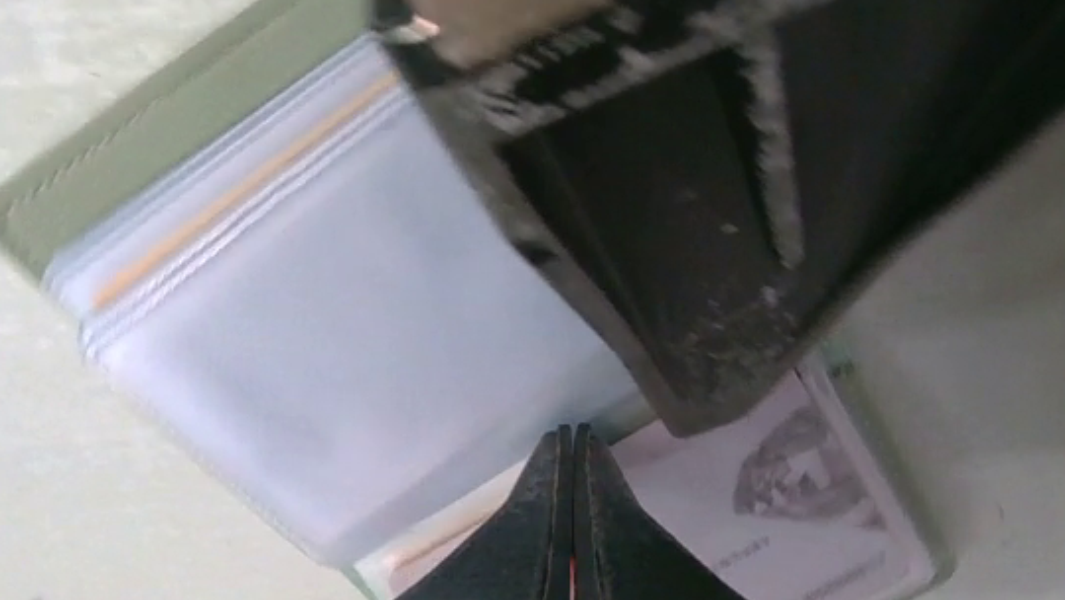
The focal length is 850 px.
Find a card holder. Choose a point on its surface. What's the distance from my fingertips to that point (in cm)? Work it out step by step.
Where the fingertips would meet: at (572, 448), depth: about 14.9 cm
Card holder: at (320, 316), depth: about 13.5 cm
Forward = object depth - fingertip depth = 13.5 - 14.9 = -1.4 cm
Right of the fingertips: about -4.0 cm
Down from the fingertips: about -2.2 cm
Straight-line distance = sqrt(forward^2 + right^2 + down^2) = sqrt((-1.4)^2 + (-4.0)^2 + (-2.2)^2) = 4.8 cm
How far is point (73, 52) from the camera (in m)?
0.123
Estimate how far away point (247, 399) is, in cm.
13.9
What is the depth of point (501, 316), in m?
0.140
